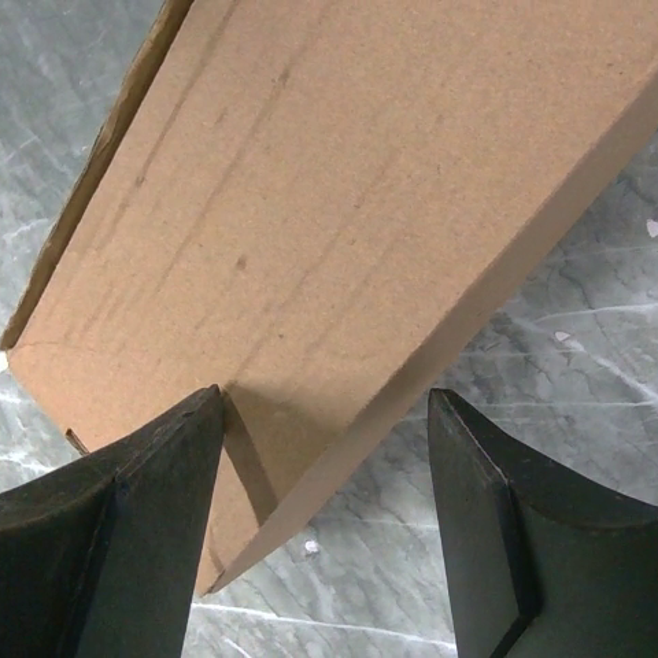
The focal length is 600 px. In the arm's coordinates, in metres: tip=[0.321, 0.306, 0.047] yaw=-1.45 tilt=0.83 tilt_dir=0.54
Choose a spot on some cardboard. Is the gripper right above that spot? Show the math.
Cardboard: pixel (365, 150)
Going straight down, the gripper lands at: (326, 400)
Offset right in the image ≈ 0.016 m
Offset up in the image ≈ 0.057 m
Image right, in the arm's axes = (cos(yaw), sin(yaw)) = (cos(-1.45), sin(-1.45)) = (0.121, -0.993)
Image up, in the arm's axes = (-sin(yaw), cos(yaw)) = (0.993, 0.121)
Move = offset right * image right + offset up * image up = 0.016 * (0.121, -0.993) + 0.057 * (0.993, 0.121) = (0.059, -0.009) m
New position = tip + move = (0.321, 0.306) + (0.059, -0.009) = (0.380, 0.297) m
Distance to move = sqrt(0.059^2 + (-0.009)^2) = 0.060 m
Lined up (within 0.02 m)? 0.060 >= 0.02, so no
